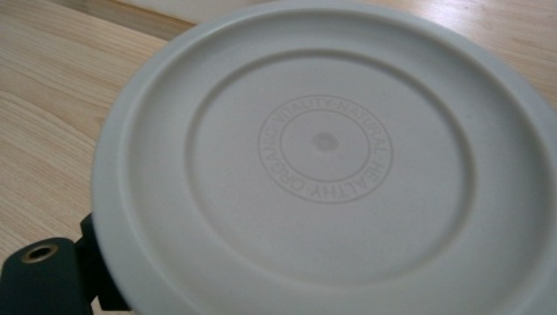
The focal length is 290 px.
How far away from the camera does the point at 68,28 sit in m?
0.249

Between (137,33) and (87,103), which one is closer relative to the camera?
(87,103)

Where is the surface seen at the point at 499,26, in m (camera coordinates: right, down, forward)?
(0.194, -0.114, 0.247)

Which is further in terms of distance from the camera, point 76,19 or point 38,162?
point 76,19

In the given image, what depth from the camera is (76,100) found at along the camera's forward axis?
7.82 inches

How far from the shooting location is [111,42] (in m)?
0.237

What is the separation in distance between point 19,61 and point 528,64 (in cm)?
39.7

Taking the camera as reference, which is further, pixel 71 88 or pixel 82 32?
pixel 82 32

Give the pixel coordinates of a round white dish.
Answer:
(325,158)

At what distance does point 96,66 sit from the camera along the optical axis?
21.9 cm

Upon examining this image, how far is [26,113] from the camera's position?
192 mm

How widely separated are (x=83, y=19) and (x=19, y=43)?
2.13 inches

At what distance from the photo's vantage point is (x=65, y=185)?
0.525 ft

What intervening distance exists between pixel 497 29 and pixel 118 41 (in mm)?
323

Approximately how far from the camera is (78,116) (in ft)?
0.624

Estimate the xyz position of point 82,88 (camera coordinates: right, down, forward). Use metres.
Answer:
(-0.142, -0.050, 0.205)

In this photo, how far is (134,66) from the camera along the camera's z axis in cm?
22.0

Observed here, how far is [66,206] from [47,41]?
0.558 feet
